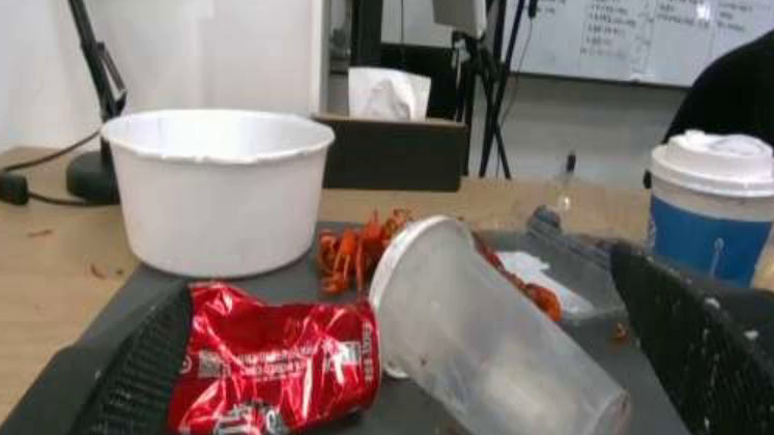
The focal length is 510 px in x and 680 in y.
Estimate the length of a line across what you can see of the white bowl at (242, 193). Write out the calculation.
Real size ≈ 18.0 cm
Edges: (120, 193), (319, 193)
Size in pixels = 319 - 120 = 199 px
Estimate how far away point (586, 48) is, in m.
2.522
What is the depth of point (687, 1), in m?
2.477
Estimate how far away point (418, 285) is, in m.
0.302
